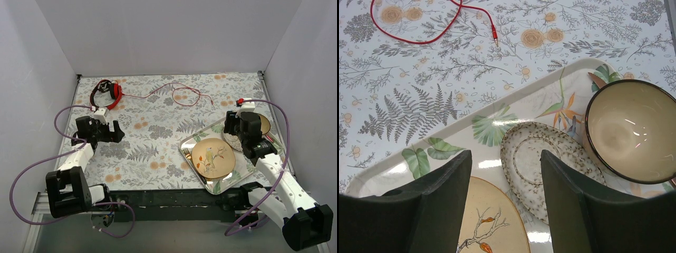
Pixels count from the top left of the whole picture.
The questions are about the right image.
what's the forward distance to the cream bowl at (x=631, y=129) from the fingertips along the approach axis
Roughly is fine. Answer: 11 centimetres more.
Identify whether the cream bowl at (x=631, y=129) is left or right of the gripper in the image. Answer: Easy: right.
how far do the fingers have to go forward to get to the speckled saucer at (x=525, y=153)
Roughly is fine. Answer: Roughly 8 centimetres.
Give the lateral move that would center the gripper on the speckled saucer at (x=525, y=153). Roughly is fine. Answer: 3 centimetres right or so.
